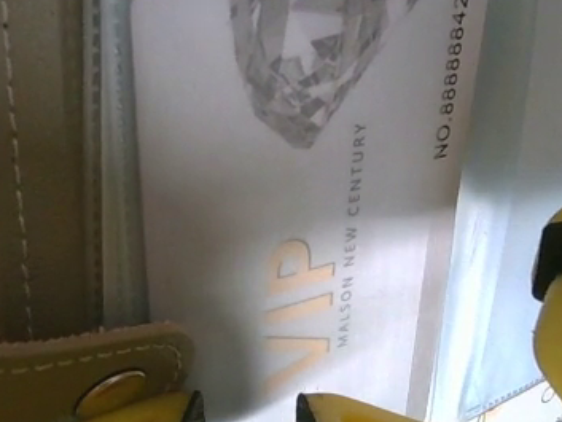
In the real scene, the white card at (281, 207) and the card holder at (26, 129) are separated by 3.5cm, point to point.
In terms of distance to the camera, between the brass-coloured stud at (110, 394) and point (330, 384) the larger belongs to point (330, 384).
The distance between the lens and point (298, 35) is 7.8cm.
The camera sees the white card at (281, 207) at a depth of 8.6cm.
